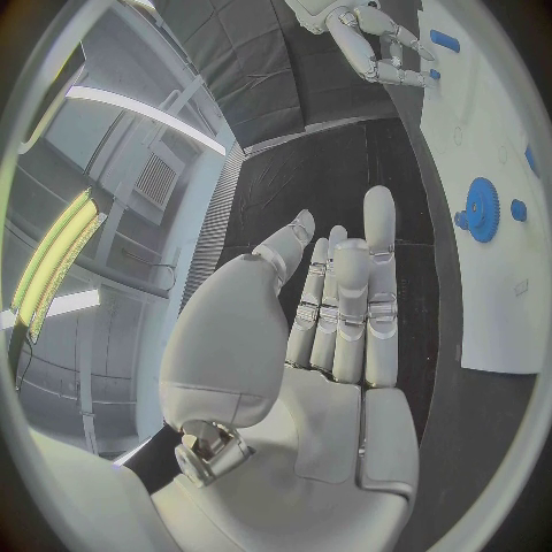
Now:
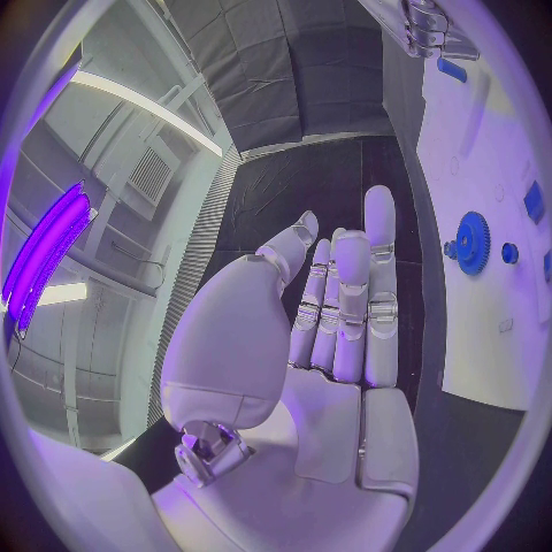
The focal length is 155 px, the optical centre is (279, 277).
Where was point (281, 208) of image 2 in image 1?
[287, 200]
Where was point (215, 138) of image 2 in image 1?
[218, 138]
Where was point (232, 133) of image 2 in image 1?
[234, 131]
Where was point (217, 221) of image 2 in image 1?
[225, 219]
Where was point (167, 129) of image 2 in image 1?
[169, 133]
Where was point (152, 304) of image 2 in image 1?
[165, 305]
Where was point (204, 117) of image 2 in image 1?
[205, 118]
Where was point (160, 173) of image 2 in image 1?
[165, 177]
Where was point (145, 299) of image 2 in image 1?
[158, 301]
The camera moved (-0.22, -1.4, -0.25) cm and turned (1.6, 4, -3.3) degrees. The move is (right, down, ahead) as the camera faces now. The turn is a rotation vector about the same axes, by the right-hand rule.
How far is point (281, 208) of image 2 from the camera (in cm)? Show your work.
In image 1: (287, 200)
Lens distortion: too large to triangulate
Depth ≈ 97.0 cm
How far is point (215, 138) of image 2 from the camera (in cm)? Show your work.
In image 1: (218, 138)
Lens distortion: too large to triangulate
Depth ≈ 185.7 cm
